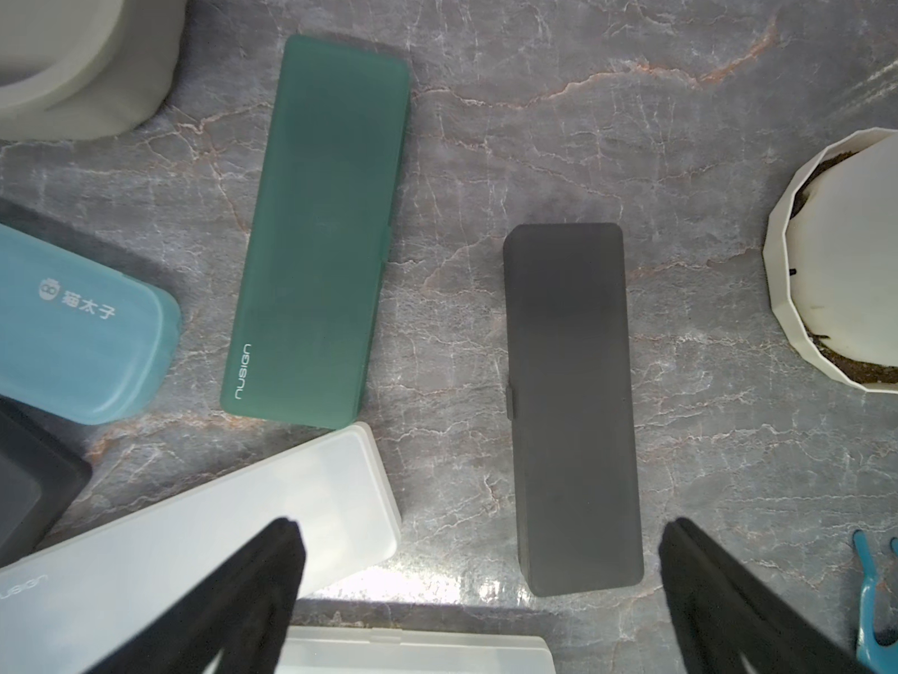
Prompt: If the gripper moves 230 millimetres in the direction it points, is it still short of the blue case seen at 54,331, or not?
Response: No

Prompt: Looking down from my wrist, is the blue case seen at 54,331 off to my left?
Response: Yes

